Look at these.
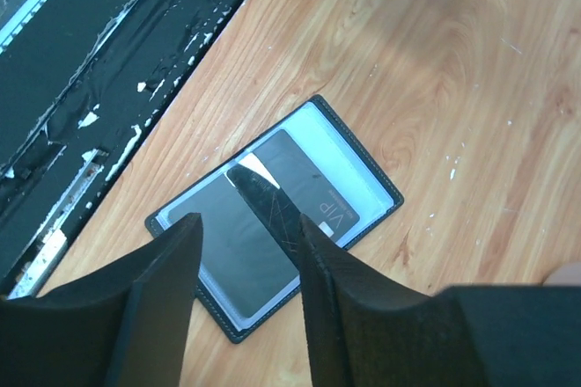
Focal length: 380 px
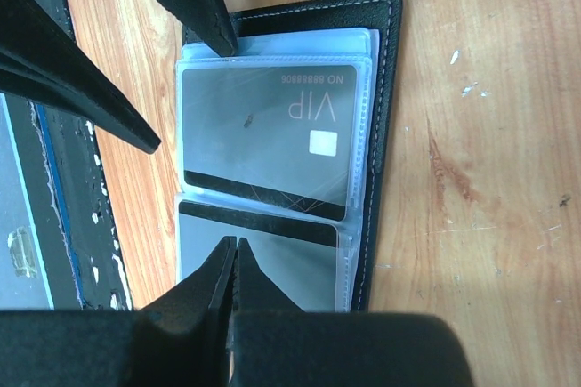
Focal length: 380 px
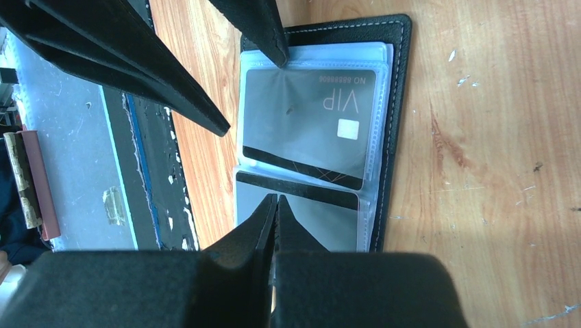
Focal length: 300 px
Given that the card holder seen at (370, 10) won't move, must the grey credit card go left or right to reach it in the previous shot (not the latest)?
right

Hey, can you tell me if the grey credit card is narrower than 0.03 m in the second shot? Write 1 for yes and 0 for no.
0

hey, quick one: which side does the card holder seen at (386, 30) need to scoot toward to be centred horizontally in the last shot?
left

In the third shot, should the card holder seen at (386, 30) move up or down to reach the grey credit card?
down

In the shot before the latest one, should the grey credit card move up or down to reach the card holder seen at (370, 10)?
up

